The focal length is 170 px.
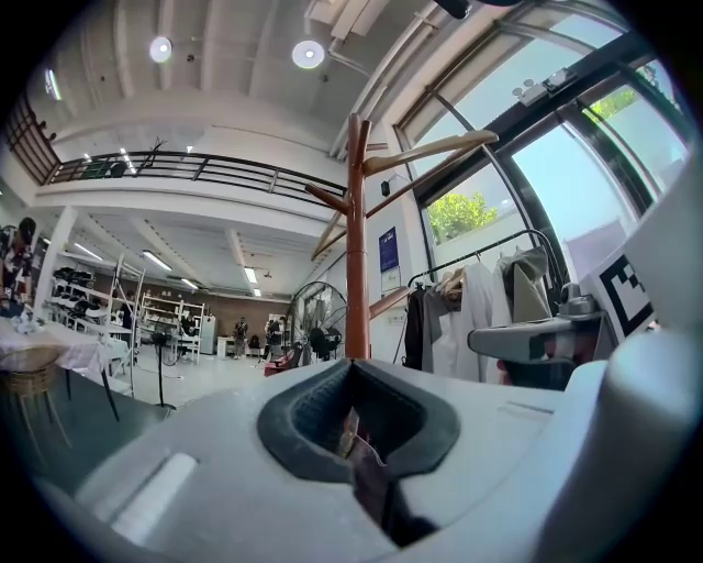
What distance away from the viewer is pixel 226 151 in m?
2.009

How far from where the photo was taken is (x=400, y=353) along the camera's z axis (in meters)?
1.334

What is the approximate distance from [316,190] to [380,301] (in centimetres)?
20.8

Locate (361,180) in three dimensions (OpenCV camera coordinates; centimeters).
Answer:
(1.9, -18.7, 28.2)

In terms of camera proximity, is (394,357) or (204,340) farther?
(204,340)

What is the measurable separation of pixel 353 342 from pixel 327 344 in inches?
36.02

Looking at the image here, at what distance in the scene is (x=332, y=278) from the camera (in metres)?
3.231

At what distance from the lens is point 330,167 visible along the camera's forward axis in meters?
3.007

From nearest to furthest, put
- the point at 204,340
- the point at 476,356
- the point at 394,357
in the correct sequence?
1. the point at 476,356
2. the point at 394,357
3. the point at 204,340

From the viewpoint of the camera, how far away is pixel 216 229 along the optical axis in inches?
89.89

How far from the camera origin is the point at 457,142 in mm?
155

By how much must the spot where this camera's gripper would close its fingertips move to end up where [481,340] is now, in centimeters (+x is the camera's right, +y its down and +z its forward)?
(12.1, 0.6, 2.6)

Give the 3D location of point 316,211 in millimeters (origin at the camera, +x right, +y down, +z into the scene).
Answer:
(-495, -983, 2224)

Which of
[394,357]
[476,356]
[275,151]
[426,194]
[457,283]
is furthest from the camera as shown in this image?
[275,151]

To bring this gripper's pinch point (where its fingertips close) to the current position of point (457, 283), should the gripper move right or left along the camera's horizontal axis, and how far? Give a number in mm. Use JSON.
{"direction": "right", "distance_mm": 578}

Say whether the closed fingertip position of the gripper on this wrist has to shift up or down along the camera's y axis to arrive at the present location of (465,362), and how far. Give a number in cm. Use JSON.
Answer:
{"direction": "down", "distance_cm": 31.0}

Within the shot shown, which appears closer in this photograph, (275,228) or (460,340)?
(460,340)

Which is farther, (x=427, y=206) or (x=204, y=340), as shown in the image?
(x=204, y=340)

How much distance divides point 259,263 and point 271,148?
2.418m

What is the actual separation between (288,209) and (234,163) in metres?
1.429

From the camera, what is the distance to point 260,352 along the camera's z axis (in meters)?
4.584

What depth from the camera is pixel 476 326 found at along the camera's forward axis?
636 mm

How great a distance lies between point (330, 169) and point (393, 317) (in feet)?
10.161

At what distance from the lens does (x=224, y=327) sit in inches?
171.12

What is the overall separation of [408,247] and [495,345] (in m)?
1.433

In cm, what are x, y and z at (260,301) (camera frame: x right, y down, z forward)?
(-296.3, 68.5, 498.9)

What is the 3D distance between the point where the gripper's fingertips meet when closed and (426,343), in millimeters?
903
